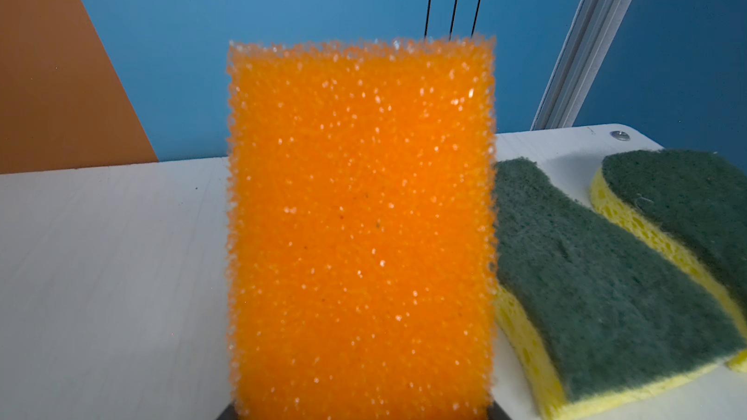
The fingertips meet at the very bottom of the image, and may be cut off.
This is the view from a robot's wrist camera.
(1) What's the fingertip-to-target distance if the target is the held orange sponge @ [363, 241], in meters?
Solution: 0.054m
